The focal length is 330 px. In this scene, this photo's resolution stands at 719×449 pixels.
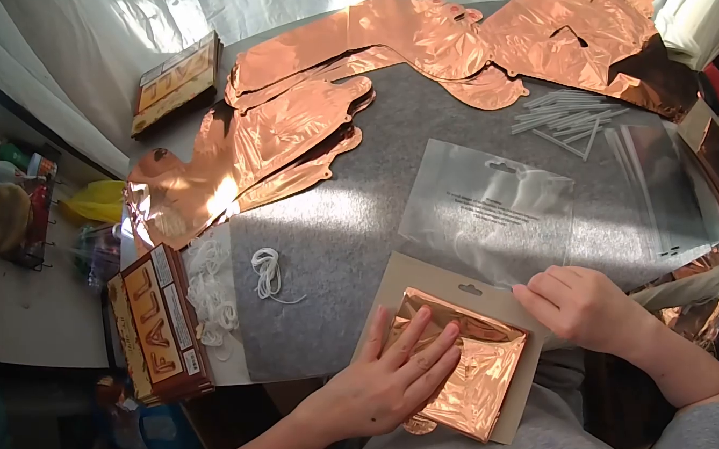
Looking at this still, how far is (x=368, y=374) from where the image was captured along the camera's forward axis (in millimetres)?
314

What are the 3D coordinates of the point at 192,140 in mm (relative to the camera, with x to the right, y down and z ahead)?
(-286, -138, 494)

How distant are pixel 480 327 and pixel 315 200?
24.7cm

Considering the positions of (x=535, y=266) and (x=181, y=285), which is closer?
(x=535, y=266)

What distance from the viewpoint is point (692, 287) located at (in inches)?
17.89

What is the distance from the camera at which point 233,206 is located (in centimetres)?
43.3

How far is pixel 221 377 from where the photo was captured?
375 millimetres

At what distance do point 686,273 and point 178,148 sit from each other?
1.106 m

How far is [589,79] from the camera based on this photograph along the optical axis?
387mm

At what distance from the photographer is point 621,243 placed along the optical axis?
0.323 meters

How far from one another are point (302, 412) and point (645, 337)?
0.360 m

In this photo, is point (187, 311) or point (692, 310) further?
point (692, 310)

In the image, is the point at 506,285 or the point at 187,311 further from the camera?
the point at 187,311

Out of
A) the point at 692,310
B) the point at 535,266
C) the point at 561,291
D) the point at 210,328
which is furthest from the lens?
the point at 692,310

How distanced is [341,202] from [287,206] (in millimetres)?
71

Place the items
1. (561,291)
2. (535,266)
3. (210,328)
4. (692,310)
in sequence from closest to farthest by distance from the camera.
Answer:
(561,291) < (535,266) < (210,328) < (692,310)

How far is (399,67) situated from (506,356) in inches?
16.35

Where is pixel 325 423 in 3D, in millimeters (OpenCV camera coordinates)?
(-41, 198, 286)

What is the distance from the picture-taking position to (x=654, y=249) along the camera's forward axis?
31.0 centimetres

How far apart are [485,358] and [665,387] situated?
0.760ft

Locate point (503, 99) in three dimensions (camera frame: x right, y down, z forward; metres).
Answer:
(0.197, -0.177, 0.407)

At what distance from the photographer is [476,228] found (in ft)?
1.201

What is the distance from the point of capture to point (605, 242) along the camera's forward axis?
32.9 centimetres
